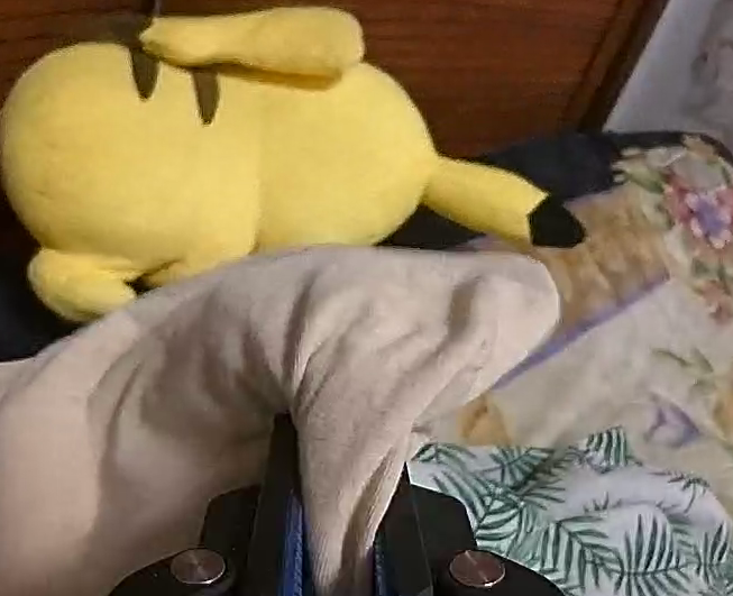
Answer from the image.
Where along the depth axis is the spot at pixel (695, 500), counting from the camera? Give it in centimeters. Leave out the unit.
56.1

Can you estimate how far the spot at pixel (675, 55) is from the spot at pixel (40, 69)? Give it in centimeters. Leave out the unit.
186.1

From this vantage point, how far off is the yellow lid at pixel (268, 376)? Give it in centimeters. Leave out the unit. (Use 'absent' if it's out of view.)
absent

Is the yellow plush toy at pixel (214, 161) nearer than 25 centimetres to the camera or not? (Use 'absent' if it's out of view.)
No.

